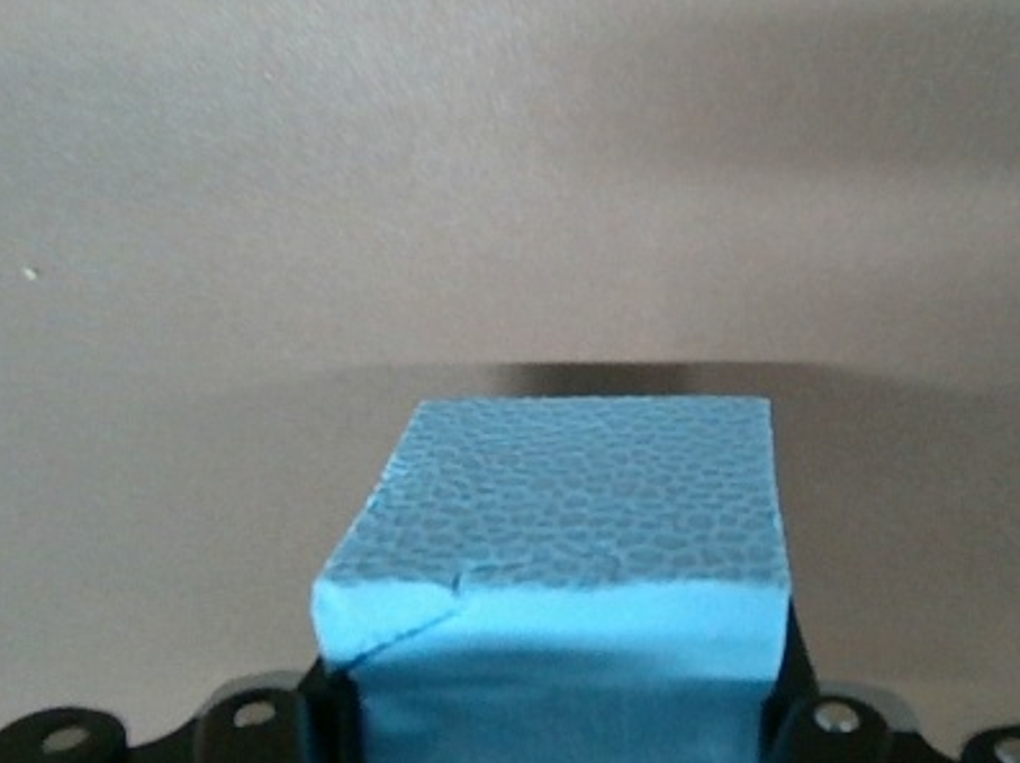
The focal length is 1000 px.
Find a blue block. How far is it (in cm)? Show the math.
Position in the image: (551, 599)
Opposite edges: (319, 647), (782, 647)
Size in pixels = 782 − 319 = 463 px
True size ≈ 5.9 cm
Distance from the camera = focal length × true size ÷ size in pixels = 1000 × 5.9 ÷ 463 = 12.7 cm
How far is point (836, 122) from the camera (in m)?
0.186
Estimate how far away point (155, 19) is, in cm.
19.2
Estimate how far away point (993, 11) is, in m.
0.179
